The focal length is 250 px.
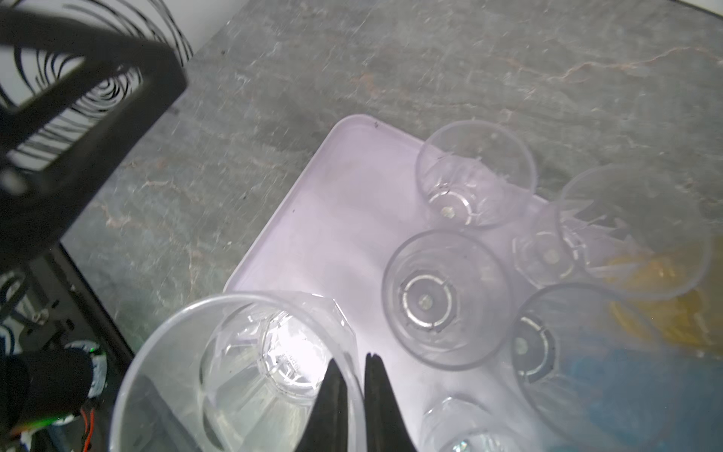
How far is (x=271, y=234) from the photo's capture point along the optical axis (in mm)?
292

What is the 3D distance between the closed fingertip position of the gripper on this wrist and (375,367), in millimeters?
15

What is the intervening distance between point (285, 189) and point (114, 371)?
0.842 ft

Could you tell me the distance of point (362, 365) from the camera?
0.241 metres

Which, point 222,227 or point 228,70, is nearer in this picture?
point 222,227

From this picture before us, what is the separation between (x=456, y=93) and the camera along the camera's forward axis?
1.035ft

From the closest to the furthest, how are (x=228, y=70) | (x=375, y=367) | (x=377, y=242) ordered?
1. (x=375, y=367)
2. (x=377, y=242)
3. (x=228, y=70)

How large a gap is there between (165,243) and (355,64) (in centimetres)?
33.1

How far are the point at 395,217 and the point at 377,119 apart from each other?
0.126 m

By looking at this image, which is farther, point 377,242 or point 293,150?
point 293,150

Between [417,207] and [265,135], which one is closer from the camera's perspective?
[417,207]

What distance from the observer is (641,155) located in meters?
0.264

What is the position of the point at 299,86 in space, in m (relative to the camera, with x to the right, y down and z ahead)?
(-0.074, -0.181, 0.354)

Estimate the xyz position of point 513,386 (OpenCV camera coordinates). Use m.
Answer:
(0.140, 0.132, 0.220)

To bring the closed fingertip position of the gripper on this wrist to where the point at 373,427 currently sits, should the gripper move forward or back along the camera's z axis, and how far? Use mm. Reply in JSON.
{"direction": "back", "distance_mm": 33}

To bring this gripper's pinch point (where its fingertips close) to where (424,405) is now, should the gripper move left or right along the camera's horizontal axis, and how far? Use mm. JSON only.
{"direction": "right", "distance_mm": 65}

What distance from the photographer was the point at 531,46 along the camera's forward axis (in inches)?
12.58

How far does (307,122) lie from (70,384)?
35.3 cm

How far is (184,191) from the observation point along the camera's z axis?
1.083 feet

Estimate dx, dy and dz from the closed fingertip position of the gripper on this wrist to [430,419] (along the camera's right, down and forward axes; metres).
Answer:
(0.069, 0.110, 0.127)

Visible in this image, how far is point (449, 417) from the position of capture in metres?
0.220

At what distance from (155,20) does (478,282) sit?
58.5cm

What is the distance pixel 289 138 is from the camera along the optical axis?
331 millimetres

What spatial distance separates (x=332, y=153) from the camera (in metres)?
0.311

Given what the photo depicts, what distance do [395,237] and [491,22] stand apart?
12.15 inches

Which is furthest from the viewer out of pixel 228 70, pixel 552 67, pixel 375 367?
pixel 228 70

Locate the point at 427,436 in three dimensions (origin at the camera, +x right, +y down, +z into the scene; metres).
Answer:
(0.064, 0.172, 0.219)
